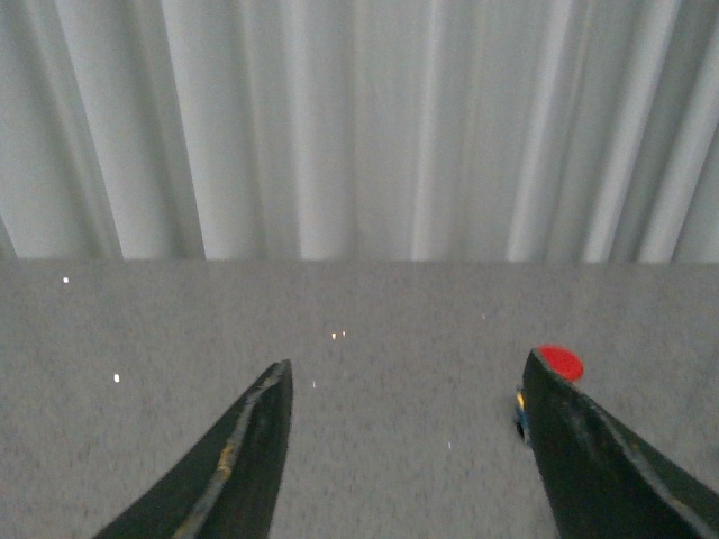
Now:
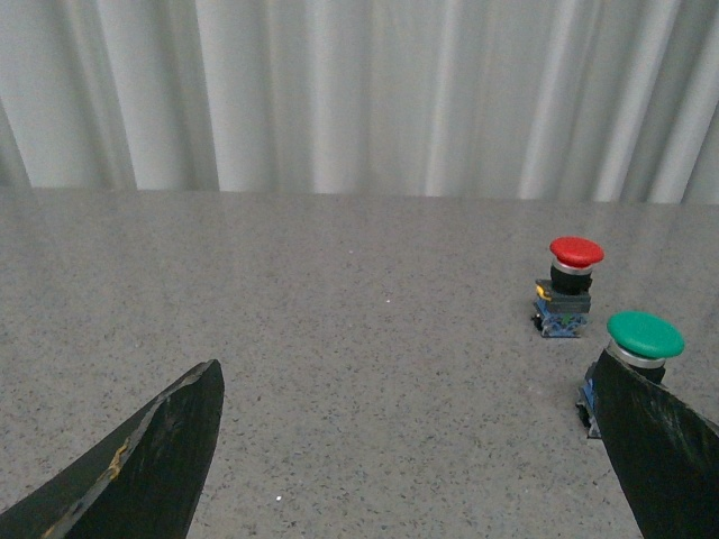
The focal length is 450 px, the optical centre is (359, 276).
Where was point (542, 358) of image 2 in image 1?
[522, 476]
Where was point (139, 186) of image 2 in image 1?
[126, 256]
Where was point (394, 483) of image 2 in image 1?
out of view
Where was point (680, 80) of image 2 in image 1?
[664, 143]
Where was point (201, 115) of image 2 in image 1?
[185, 184]
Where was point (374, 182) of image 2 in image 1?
[361, 246]
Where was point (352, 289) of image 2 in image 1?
[333, 387]
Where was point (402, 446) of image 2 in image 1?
out of view
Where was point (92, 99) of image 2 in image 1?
[77, 170]
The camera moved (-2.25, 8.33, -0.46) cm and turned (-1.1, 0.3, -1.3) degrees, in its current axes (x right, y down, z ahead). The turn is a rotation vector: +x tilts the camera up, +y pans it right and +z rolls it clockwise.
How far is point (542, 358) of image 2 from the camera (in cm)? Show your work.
Same point in image 1: (522, 476)
Lens distortion: small
Corrected for the turn = (522, 476) rotated by (1.1, -0.3, 1.3) degrees = (514, 469)
Shift in y = 469 - 358 = 111 px
Pixels from centre = 469 - 276 = 193 px
Depth = (focal length * move down - pixels from centre * move ahead) / shift = (450 * 8.33 - 193 * (-0.46)) / 111 = (3748.5 - (-88.78)) / 111 = 3837.28 / 111 = 34.6 cm
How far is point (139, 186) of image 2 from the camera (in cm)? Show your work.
Same point in image 1: (126, 256)
Lens distortion: small
Corrected for the turn = (126, 256) rotated by (1.1, -0.3, 1.3) degrees = (123, 242)
Shift in y = 242 - 186 = 56 px
Pixels from centre = 242 - 276 = -34 px
Depth = (focal length * move down - pixels from centre * move ahead) / shift = (450 * 8.33 - (-34) * (-0.46)) / 56 = (3748.5 - 15.64) / 56 = 3732.86 / 56 = 66.7 cm
